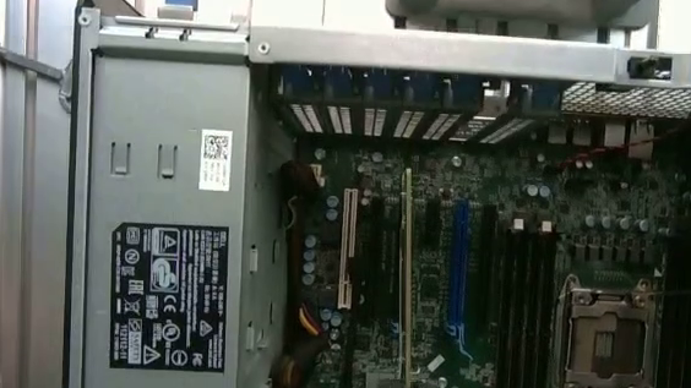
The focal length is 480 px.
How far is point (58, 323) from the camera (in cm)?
36.9
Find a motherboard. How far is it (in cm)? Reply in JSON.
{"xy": [539, 261], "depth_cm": 36.1}
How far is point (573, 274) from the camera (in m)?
0.365
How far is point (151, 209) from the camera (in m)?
0.209
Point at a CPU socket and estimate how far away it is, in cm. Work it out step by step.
Position in the image: (604, 323)
Opposite edges: (556, 341), (651, 345)
Size in pixels = sqrt((651 - 556)**2 + (345 - 341)**2) = 95 px
Physical size ~ 7.5 cm
Depth = focal length * physical size / size in pixels = 480 * 7.5 / 95 = 37.9 cm
